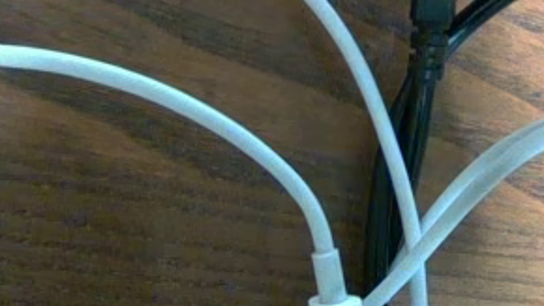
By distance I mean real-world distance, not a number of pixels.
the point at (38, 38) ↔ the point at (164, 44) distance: 0.019 meters
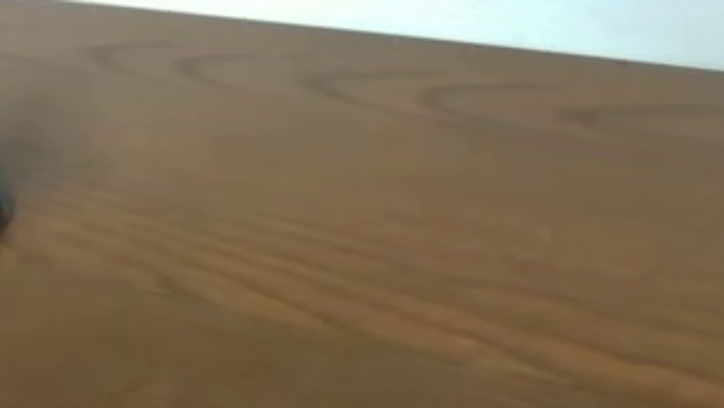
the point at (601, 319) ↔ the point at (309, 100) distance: 0.288 meters
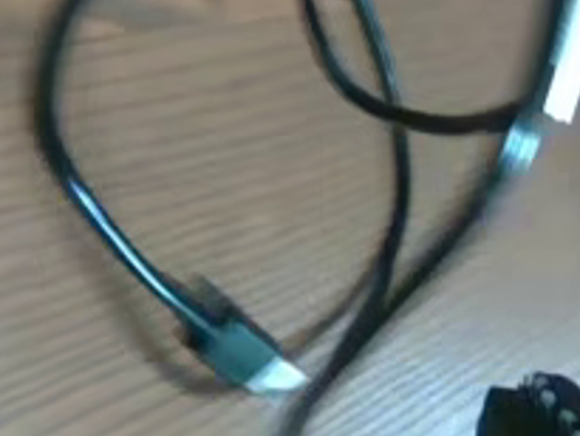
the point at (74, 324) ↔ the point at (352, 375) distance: 0.105 meters
